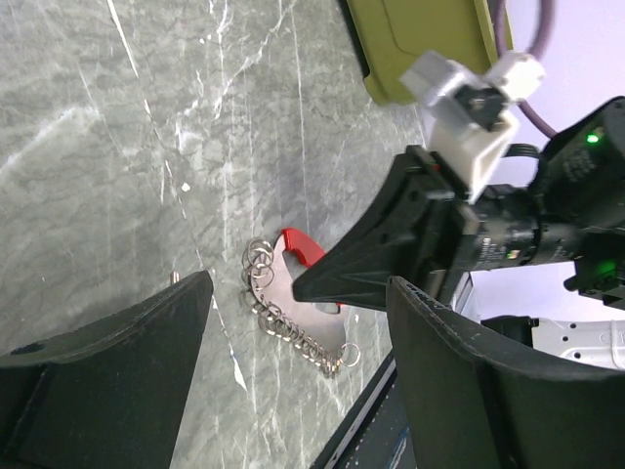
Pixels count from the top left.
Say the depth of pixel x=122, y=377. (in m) The camera is 0.08m from pixel x=122, y=377.
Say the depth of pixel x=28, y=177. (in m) The camera is 0.19m from pixel x=28, y=177.
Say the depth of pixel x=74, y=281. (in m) The camera is 0.20m from pixel x=74, y=281.
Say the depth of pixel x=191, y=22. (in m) The camera is 0.29m from pixel x=191, y=22.
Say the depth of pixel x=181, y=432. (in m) The camera is 0.23m from pixel x=181, y=432.
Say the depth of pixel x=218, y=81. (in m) The camera is 0.30m from pixel x=218, y=81.
